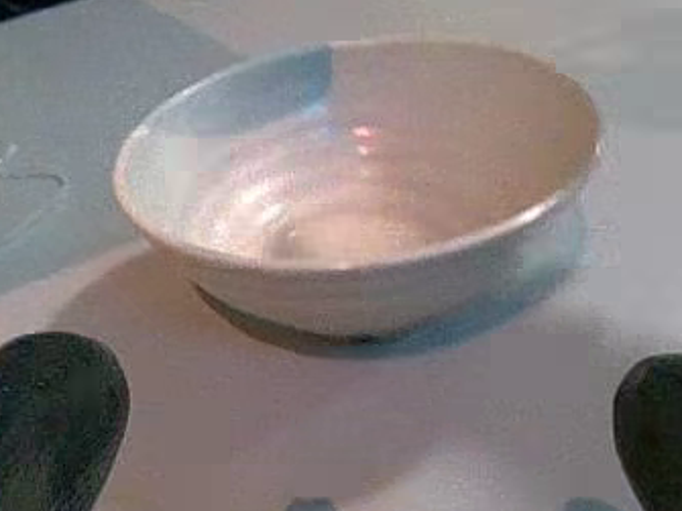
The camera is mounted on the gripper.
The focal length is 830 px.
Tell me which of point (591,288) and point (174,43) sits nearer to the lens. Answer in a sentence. Depth-wise, of point (591,288) and point (174,43), the nearer is point (591,288).
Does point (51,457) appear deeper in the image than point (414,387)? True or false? false
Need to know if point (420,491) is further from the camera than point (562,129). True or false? false
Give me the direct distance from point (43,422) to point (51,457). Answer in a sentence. From point (43,422) to point (51,457) it is 4 mm.
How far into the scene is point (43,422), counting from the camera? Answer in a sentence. Looking through the camera, point (43,422) is about 76 mm away.
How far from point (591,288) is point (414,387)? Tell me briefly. Straight-line distance, point (414,387) to point (591,288): 75 mm.
